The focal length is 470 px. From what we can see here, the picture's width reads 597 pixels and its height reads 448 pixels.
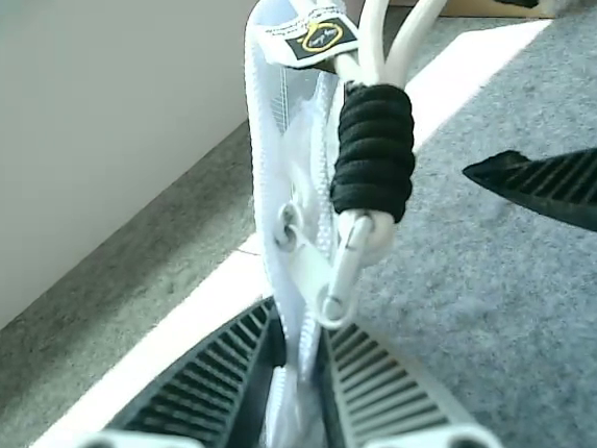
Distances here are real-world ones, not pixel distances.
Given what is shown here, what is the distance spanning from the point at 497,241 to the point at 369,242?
0.233 metres

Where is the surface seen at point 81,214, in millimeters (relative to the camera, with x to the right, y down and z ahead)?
(-212, -10, 466)

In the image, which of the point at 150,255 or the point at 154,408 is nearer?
the point at 154,408

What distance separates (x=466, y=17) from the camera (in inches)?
19.52

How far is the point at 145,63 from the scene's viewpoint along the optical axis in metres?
0.453

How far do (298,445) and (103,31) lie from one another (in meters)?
0.410

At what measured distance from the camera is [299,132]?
128 mm

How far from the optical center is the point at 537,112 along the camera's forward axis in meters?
0.361

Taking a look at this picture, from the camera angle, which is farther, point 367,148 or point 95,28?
point 95,28

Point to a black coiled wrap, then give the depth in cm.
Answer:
(374,154), 9.9 cm

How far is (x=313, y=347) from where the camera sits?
0.120m

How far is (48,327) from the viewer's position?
427 millimetres

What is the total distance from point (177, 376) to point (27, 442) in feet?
1.079

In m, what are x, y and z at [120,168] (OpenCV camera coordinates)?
(-0.178, -0.055, 0.474)

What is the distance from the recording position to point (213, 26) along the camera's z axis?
0.481m

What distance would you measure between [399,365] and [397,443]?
0.084ft

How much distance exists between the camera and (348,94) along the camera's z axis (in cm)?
11.0

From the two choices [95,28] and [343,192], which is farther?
[95,28]
